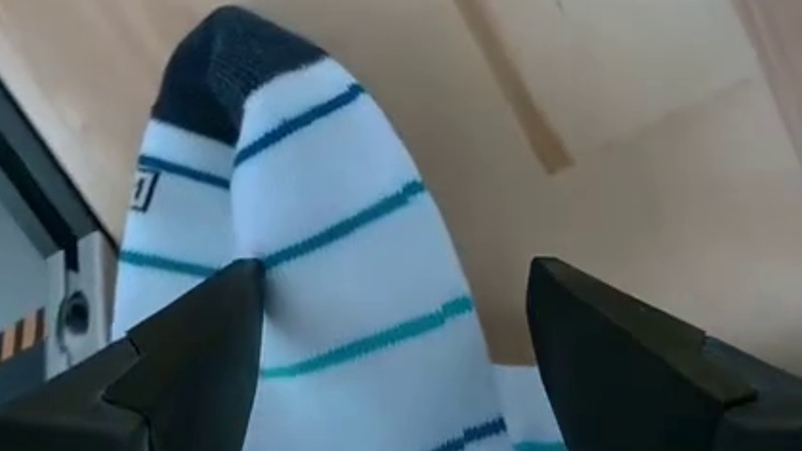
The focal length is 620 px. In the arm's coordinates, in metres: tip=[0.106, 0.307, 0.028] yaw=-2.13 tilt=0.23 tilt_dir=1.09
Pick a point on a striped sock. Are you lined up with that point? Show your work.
Striped sock: at (327, 310)
Spot straight below the gripper: (397, 286)
Error right in the image ≈ -0.012 m
Error up in the image ≈ -0.004 m
Image right, in the arm's axes = (cos(yaw), sin(yaw)) = (cos(-2.13), sin(-2.13)) = (-0.531, -0.848)
Image up, in the arm's axes = (-sin(yaw), cos(yaw)) = (0.848, -0.531)
Move = error right × image right + error up × image up = -0.012 × (-0.531, -0.848) + (-0.004) × (0.848, -0.531) = (0.003, 0.012) m
Target = tip + move = (0.106, 0.307) + (0.003, 0.012) = (0.109, 0.319) m
Length of the move = √(0.003² + 0.012²) = 0.012 m
Lined up (within 0.02 m)? 0.012 < 0.02, so yes
